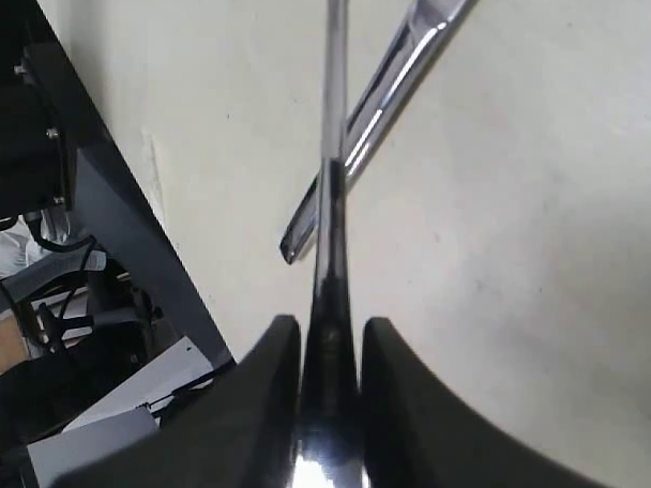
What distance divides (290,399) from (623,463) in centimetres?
7.4

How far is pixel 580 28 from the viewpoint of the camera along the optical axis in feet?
0.306

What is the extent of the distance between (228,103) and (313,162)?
0.186 ft

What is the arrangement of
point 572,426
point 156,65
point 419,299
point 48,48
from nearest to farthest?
point 572,426 → point 419,299 → point 156,65 → point 48,48

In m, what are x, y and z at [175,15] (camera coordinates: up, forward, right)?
(0.098, 0.222, -0.064)

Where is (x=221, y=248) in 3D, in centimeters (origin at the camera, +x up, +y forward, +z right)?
(-0.2, 25.9, -5.1)

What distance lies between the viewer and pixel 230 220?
0.790ft

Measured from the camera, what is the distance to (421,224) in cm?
14.1

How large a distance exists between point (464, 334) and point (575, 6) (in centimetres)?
8.2

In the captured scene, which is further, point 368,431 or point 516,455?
point 368,431

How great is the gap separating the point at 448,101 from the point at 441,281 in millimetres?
48

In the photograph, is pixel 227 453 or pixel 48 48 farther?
pixel 48 48

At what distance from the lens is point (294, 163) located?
182 mm

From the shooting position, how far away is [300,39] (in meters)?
0.158

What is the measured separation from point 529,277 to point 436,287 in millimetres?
29

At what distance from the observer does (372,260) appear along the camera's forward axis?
0.535ft

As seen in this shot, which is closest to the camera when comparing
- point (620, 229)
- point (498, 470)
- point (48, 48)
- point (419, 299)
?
point (498, 470)

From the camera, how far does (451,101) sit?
0.395 ft

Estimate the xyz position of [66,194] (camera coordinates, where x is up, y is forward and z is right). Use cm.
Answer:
(3.8, 40.1, -19.7)

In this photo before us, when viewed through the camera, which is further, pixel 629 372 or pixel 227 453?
pixel 629 372

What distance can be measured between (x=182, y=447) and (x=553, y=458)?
0.099 meters

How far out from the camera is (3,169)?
1.179 ft

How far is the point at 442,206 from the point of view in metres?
0.133
